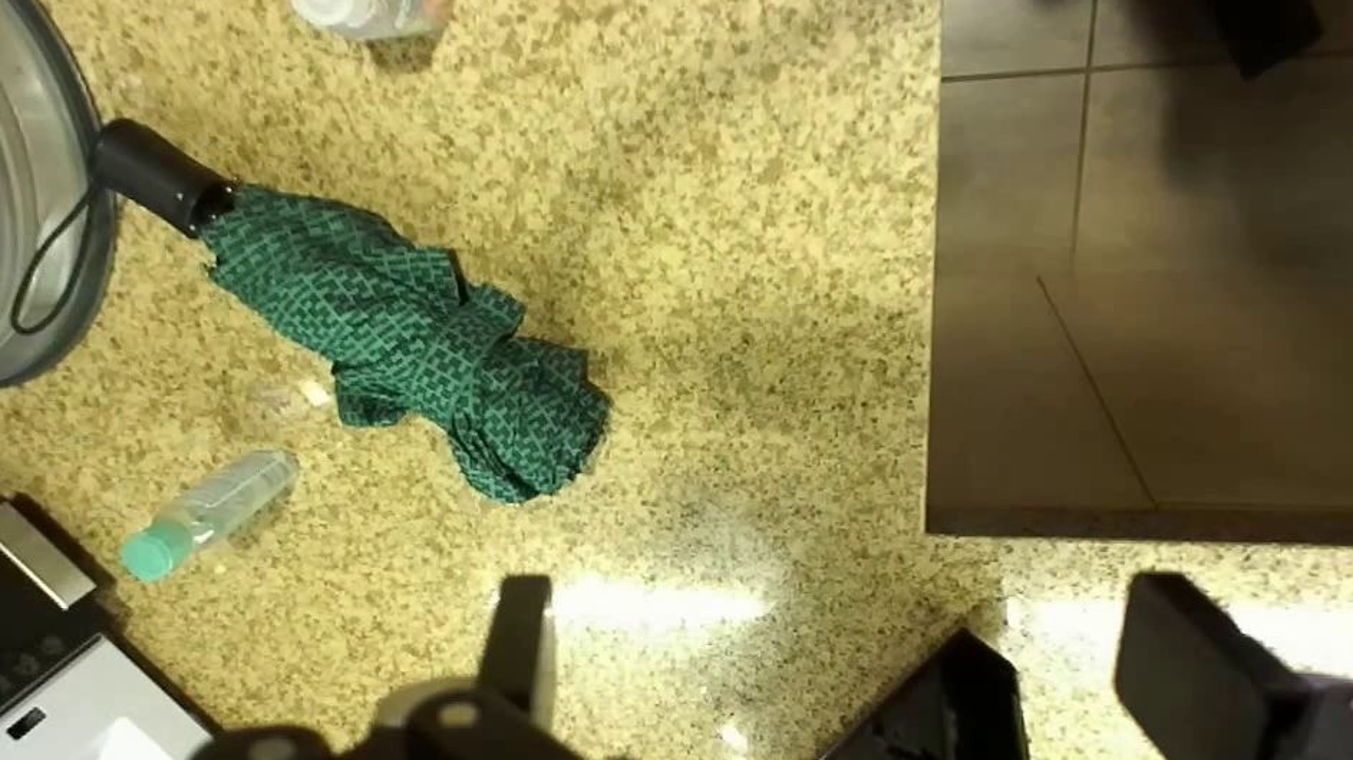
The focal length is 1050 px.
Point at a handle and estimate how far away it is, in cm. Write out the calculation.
Pixel: (142, 164)
Edge pixels: (97, 139), (221, 214)
Size in the image = sqrt((221 - 97)^2 + (214 - 139)^2) = 145 px
Actual size ≈ 6.6 cm
Distance = focal length * actual size / size in the image = 1050 * 6.6 / 145 = 47.8 cm
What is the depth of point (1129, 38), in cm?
117.6
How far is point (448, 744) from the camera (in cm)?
10.9
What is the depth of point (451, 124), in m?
0.50
